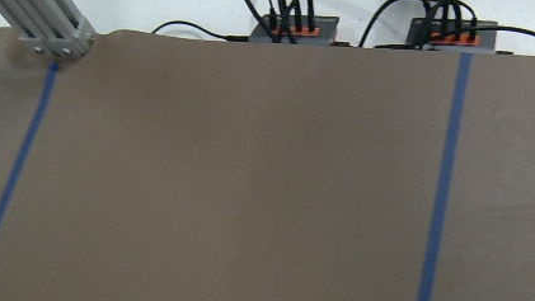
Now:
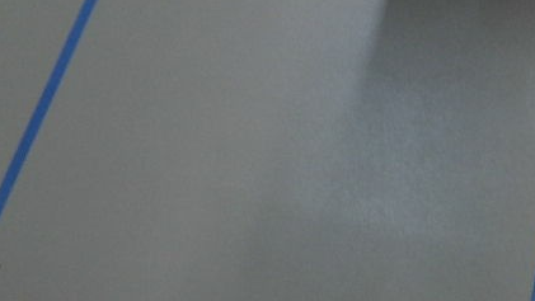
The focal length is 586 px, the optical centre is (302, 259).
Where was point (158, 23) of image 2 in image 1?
[523, 180]
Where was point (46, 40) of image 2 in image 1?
[413, 210]
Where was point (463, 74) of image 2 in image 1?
out of view
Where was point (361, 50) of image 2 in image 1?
out of view
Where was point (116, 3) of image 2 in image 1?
[474, 165]
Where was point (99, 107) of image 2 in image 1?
[487, 273]
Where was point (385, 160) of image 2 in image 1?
out of view
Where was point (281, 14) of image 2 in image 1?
out of view
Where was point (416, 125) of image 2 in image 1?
out of view
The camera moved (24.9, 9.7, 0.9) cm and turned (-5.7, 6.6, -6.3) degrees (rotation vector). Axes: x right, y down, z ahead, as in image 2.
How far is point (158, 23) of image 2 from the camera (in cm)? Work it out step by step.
Match in image 1: (523, 180)
Lens distortion: small
With the camera's turn undone = (523, 180) rotated by (5.7, -6.6, 6.3) degrees = (462, 145)
Parallax in x = 462 - 158 = 304 px
Pixels from centre = 462 - 302 = 160 px
Depth = (focal length * move right - pixels from centre * move ahead) / parallax = (586 * 24.9 - 160 * 0.9) / 304 = (14591.4 - 144) / 304 = 14447.4 / 304 = 47.5 cm
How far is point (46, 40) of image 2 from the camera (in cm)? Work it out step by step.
Match in image 1: (413, 210)
Lens distortion: small
With the camera's turn undone = (413, 210) rotated by (5.7, -6.6, 6.3) degrees = (353, 161)
Parallax in x = 353 - 46 = 307 px
Pixels from centre = 353 - 302 = 51 px
Depth = (focal length * move right - pixels from centre * move ahead) / parallax = (586 * 24.9 - 51 * 0.9) / 307 = (14591.4 - 45.9) / 307 = 14545.5 / 307 = 47.4 cm
